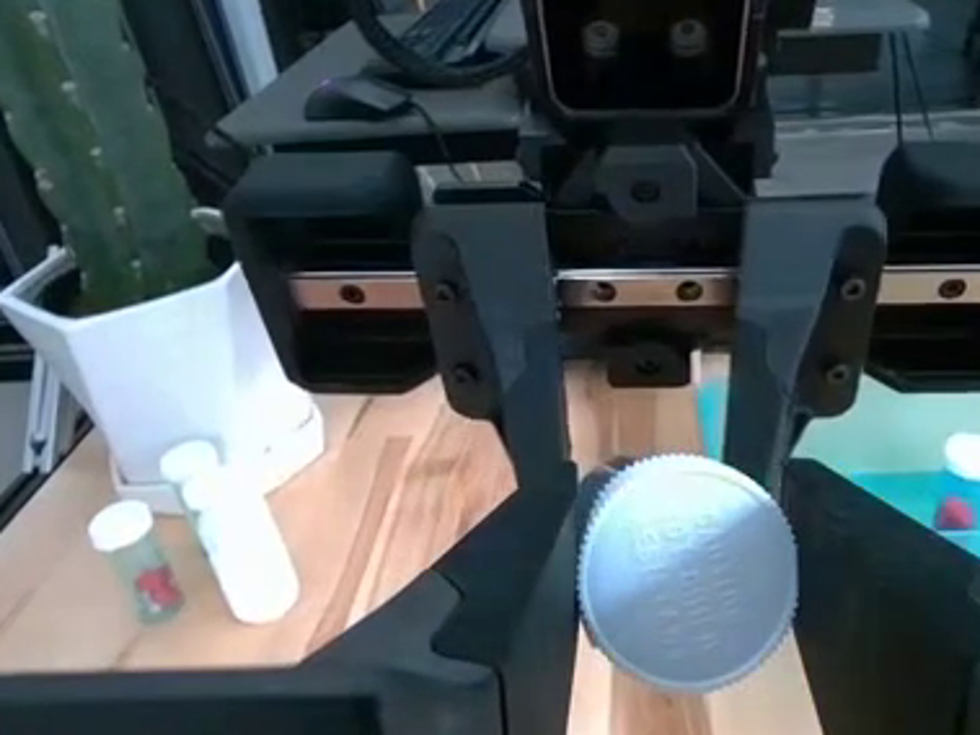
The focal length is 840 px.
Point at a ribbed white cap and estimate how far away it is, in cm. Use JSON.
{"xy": [686, 570], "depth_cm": 9.0}
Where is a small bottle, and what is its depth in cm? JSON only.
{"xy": [976, 461], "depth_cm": 40.3}
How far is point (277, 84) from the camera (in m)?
1.044
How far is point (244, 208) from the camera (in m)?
0.186
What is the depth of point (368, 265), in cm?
19.7
